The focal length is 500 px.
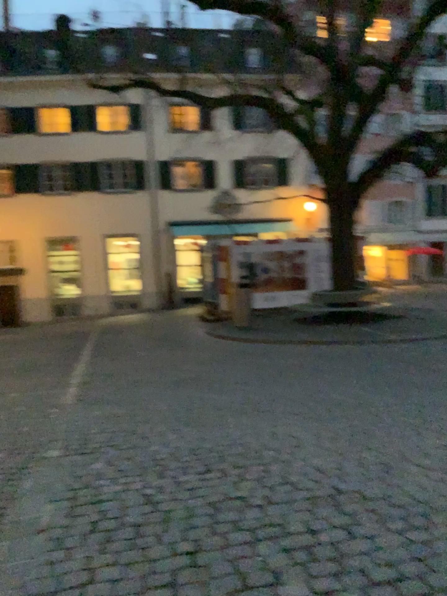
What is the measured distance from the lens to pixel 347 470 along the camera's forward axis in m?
3.39

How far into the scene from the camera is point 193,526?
2730 millimetres

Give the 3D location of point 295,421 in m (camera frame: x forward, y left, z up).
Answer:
(4.52, -0.66, -1.18)

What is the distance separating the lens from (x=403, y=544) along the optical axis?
245 centimetres

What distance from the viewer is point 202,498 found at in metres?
3.06

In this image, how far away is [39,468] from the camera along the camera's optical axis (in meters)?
3.72

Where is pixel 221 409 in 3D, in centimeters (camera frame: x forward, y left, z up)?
(497, 1, -118)

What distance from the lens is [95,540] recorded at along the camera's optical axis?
2.65m

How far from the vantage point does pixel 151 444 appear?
4090 millimetres

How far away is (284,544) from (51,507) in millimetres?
1474

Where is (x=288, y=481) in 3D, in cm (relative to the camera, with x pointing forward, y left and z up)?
(324, -43, -124)

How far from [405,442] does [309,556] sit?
1.81 meters

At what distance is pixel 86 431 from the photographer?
4535 mm

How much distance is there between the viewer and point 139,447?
13.3ft
